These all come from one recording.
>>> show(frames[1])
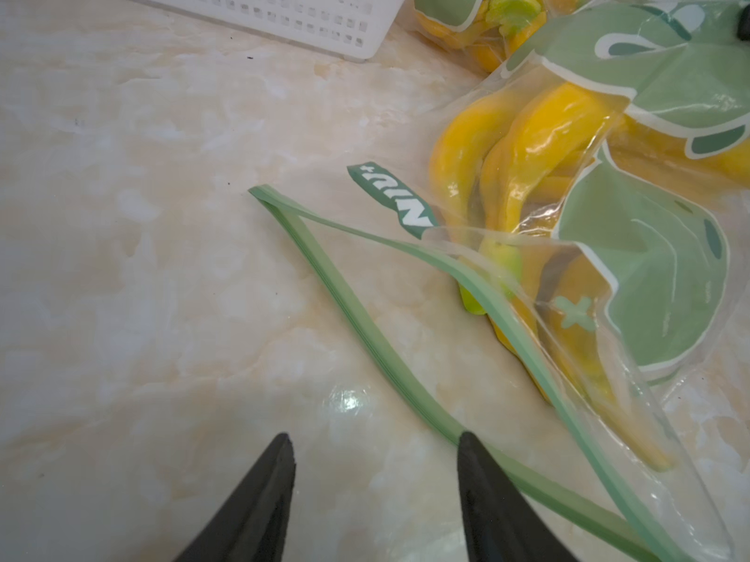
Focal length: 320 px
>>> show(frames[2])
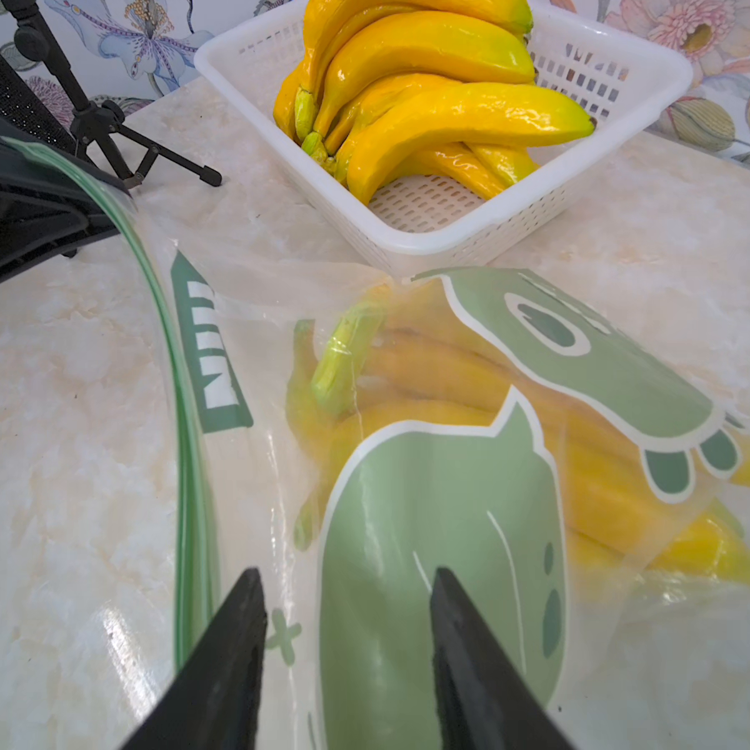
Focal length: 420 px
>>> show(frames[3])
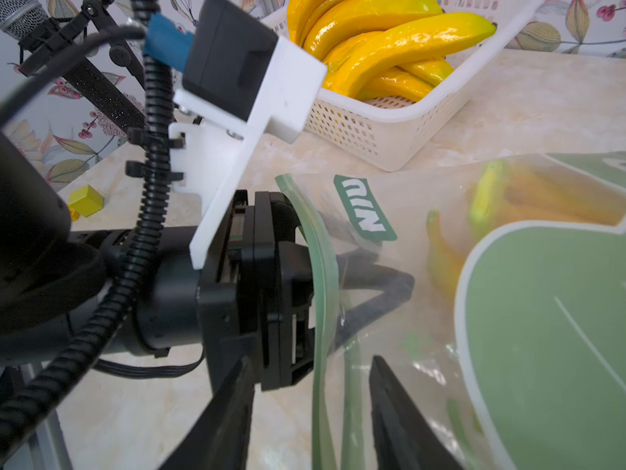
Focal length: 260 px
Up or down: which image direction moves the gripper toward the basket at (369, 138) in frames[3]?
up

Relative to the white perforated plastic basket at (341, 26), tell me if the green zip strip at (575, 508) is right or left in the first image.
right

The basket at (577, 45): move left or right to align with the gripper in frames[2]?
left

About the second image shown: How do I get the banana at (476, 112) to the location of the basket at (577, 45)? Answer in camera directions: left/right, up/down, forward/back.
right by 0.094m, up by 0.076m, forward by 0.048m

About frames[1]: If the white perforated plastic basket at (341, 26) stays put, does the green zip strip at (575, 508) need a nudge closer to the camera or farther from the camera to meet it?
farther

